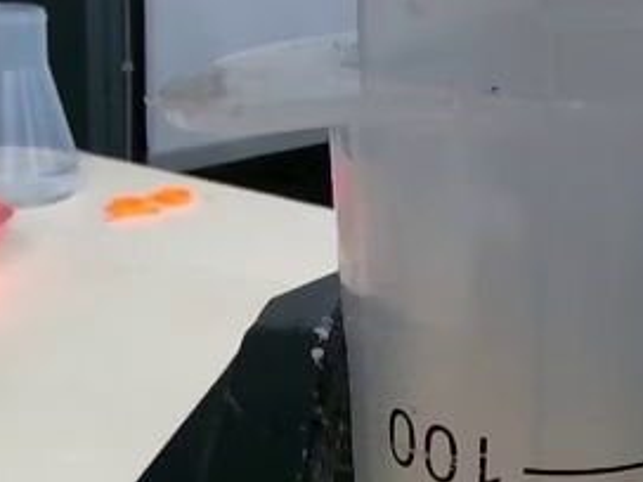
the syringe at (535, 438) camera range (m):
0.071
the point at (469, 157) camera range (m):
0.068
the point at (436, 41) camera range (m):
0.069
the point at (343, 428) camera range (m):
0.082
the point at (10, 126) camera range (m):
0.706
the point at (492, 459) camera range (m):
0.072
